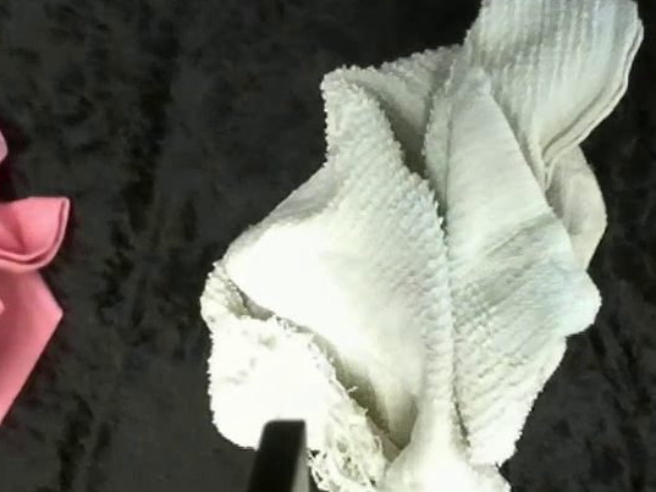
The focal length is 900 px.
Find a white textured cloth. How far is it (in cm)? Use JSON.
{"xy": [402, 296], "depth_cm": 30.7}
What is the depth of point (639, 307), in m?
0.39
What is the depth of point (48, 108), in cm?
36.2
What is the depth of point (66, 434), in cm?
41.3
